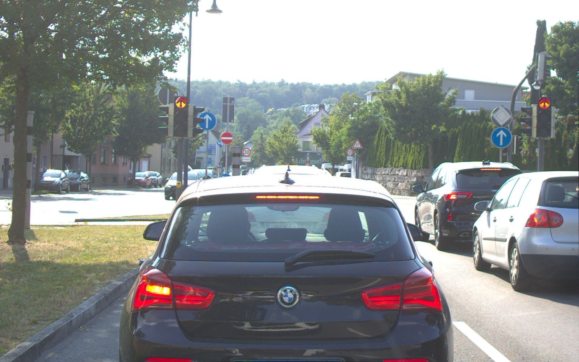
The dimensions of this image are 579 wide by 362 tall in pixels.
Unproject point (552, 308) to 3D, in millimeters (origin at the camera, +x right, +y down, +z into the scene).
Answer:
(2868, 1412, 11181)

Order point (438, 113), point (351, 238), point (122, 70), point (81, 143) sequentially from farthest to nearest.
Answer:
1. point (81, 143)
2. point (438, 113)
3. point (122, 70)
4. point (351, 238)

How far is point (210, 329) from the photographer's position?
486cm

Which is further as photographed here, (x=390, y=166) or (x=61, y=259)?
(x=390, y=166)

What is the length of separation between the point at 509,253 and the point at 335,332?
9.03 metres

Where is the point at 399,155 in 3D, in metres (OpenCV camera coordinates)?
(8.12, -1.55, 75.25)

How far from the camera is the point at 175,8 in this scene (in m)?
16.6

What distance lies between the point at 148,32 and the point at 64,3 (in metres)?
1.60

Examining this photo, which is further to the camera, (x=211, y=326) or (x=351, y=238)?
(x=351, y=238)

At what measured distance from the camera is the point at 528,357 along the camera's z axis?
830 centimetres

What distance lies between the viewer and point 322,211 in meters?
5.31

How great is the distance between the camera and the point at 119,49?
1598 centimetres

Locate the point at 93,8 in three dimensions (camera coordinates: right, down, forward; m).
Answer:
(-2.87, -2.48, 15.27)

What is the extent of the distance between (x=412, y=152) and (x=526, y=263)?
5833 cm

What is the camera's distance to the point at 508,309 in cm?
1113

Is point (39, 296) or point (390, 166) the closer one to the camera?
point (39, 296)

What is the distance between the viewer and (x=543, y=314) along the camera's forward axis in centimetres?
1073

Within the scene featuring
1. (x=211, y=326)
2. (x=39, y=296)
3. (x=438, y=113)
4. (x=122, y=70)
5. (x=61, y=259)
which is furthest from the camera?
(x=438, y=113)

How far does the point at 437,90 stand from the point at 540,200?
50443mm

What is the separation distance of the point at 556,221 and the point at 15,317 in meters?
6.25

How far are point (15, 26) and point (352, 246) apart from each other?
42.0 feet

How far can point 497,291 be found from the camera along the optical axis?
41.6ft

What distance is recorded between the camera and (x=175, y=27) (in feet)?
62.7
